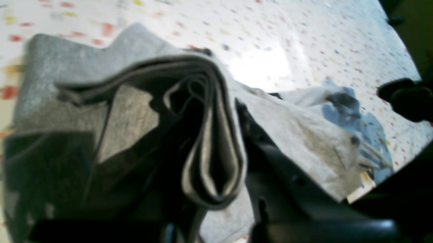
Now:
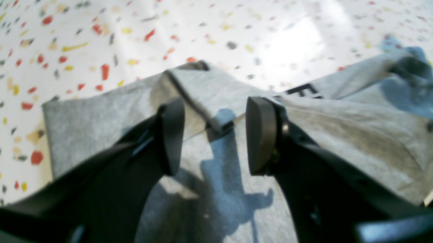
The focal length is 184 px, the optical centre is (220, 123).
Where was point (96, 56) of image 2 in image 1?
[102, 13]
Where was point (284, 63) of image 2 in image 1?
[262, 73]
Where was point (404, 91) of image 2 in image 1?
[335, 115]
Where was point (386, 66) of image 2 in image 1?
[325, 94]
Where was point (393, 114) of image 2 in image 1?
[329, 125]
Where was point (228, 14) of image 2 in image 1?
[226, 23]
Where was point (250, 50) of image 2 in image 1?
[239, 56]
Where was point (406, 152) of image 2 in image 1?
[335, 152]
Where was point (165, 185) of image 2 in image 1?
hidden
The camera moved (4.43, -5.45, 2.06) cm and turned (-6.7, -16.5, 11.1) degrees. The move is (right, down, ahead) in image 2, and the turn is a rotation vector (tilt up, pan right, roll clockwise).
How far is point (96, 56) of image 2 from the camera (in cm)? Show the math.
Same point in image 1: (102, 13)
Lens distortion: small
Without the rotation = (102, 13) rotated by (6.7, 16.5, -11.1) degrees = (143, 19)
Shift in x = 143 - 96 = 47 px
Pixels from centre = 143 - 220 = -77 px
Depth = (focal length × move right - pixels from centre × move ahead) / shift = (184 × 4.43 - (-77) × 2.06) / 47 = (815.12 - (-158.62)) / 47 = 973.74 / 47 = 20.7 cm
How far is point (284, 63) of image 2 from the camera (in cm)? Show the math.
Same point in image 1: (262, 73)
Lens distortion: small
Without the rotation = (262, 73) rotated by (6.7, 16.5, -11.1) degrees = (312, 28)
Shift in y = 28 - 63 = -35 px
Pixels from centre = 28 - 123 = -95 px
Depth = (focal length × move down - pixels from centre × move ahead) / shift = (184 × (-5.45) - (-95) × 2.06) / (-35) = (-1002.8 - (-195.7)) / (-35) = -807.1 / (-35) = 23.1 cm
